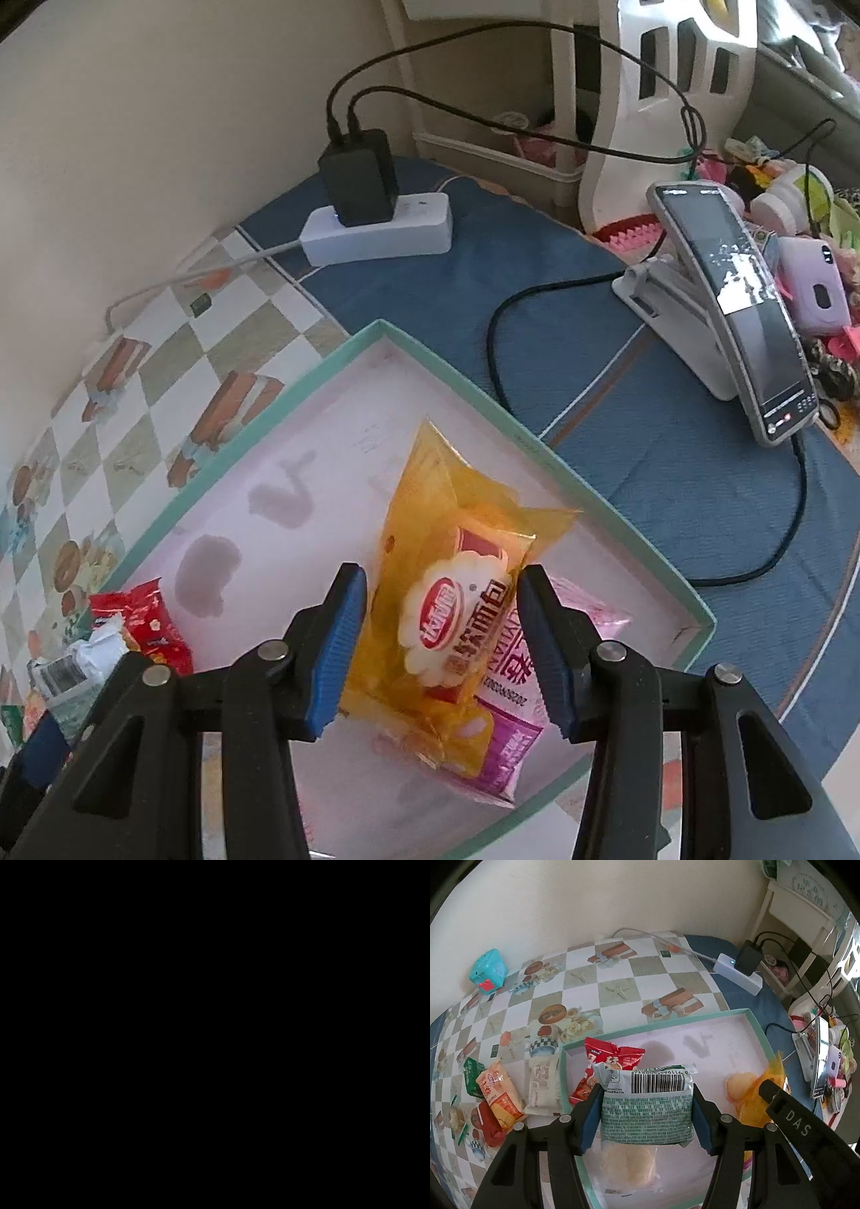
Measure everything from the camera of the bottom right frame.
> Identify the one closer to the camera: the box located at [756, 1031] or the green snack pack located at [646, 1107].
the green snack pack
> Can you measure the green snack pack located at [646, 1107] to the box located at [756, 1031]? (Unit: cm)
23.1 cm
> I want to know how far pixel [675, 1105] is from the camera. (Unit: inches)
3.8 in
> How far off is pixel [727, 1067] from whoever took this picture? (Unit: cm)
21.5 cm
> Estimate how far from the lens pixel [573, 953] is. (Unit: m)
0.306 m
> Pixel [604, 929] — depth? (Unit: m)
0.314 m
